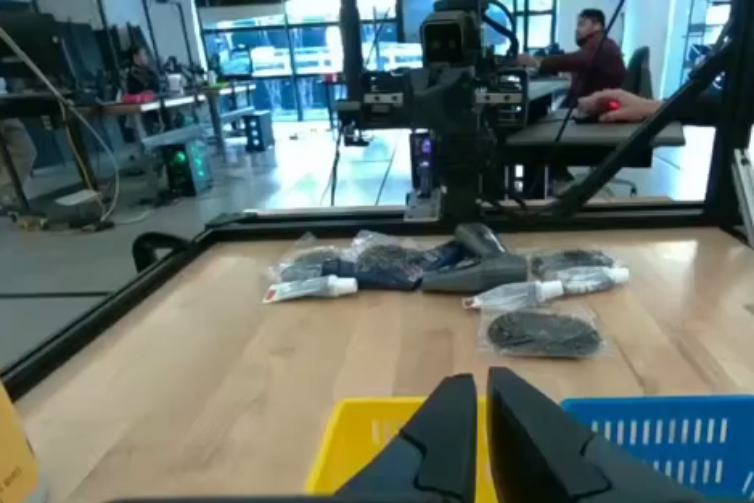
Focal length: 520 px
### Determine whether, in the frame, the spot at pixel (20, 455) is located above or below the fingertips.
below

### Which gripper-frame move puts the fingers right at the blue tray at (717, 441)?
right by 146 mm, down by 114 mm and forward by 139 mm

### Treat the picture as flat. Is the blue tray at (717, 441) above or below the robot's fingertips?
below

